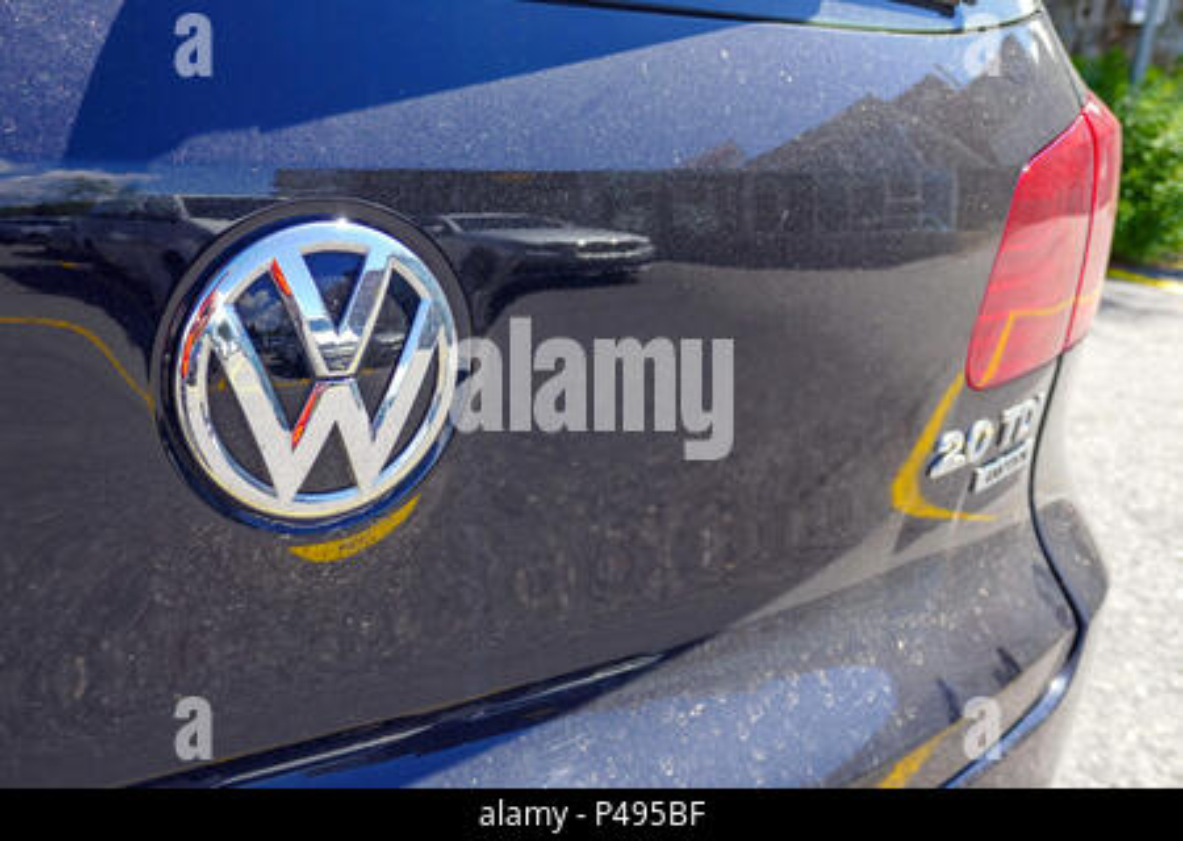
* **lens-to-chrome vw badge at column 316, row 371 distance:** 641 millimeters.
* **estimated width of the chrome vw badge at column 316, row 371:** 114 millimeters.
